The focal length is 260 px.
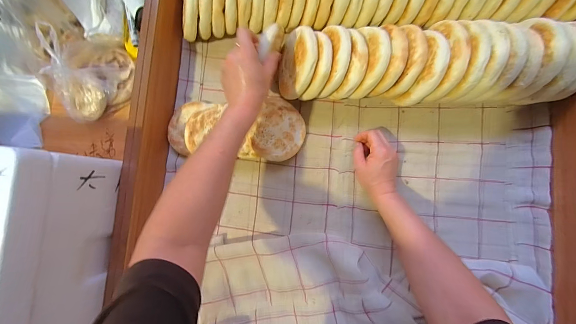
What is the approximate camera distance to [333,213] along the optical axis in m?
0.500

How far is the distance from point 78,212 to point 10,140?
403mm

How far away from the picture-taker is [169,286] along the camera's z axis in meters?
0.238

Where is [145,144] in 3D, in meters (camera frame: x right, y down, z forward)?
(-0.272, -0.034, 0.487)

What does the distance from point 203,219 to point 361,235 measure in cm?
30.3

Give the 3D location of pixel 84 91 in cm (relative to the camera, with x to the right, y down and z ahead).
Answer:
(-43.0, -14.9, 54.0)

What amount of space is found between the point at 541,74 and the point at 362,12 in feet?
0.937

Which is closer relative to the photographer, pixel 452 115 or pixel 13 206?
pixel 13 206

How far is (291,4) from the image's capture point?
45.5 centimetres

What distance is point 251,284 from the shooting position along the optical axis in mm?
496

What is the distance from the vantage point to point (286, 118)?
49.8 centimetres

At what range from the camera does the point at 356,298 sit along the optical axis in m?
0.436

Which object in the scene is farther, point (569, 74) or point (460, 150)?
point (460, 150)

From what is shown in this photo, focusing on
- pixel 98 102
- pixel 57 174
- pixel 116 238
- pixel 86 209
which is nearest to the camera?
pixel 57 174

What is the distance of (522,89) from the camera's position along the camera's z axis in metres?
0.390

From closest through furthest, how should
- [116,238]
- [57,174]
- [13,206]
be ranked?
1. [13,206]
2. [57,174]
3. [116,238]

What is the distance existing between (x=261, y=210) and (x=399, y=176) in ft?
0.913

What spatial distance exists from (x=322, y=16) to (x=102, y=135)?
54.3cm

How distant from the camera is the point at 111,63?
0.582 meters

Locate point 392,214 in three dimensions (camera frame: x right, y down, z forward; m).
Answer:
(0.169, 0.085, 0.414)

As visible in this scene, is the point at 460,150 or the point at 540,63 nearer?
the point at 540,63

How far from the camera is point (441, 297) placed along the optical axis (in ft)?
1.099

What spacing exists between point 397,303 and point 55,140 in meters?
0.818
